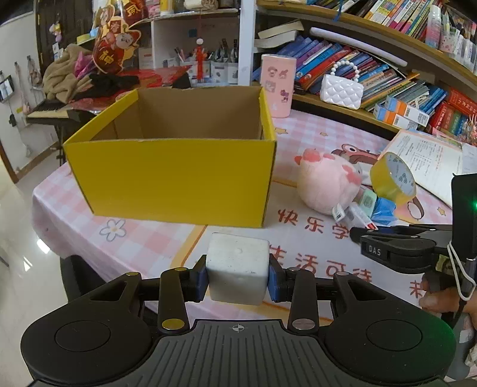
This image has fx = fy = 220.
The real width of the white block at (237, 261) is roughly 34 mm.
Measured from the camera, the yellow box at (166, 155) is 199 mm away.
The distance between the camera and the pink heart plush comes out to 251 mm.
